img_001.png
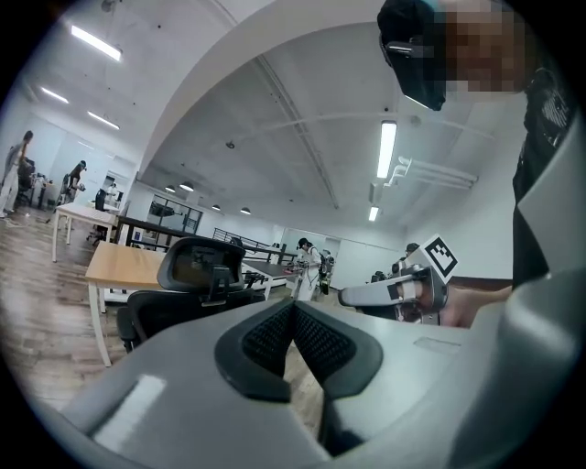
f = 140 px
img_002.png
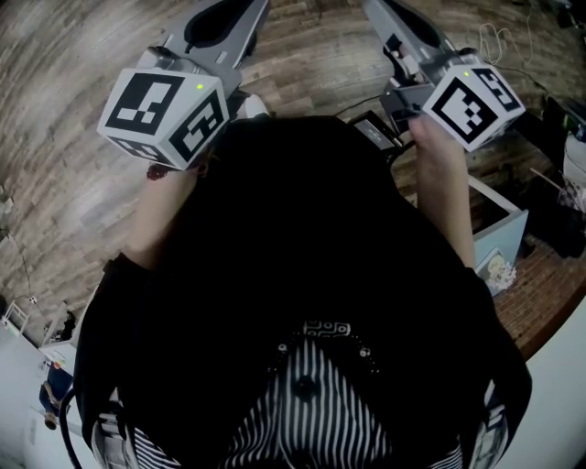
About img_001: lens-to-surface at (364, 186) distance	3.73 meters
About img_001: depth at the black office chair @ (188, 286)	0.37 meters
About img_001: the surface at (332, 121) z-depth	2.03 meters
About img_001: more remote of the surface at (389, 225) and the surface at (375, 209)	The surface at (389, 225)
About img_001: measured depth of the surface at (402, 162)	1.59 meters
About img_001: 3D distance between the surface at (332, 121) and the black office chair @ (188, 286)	2.93 meters
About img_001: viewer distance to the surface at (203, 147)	3.59 meters
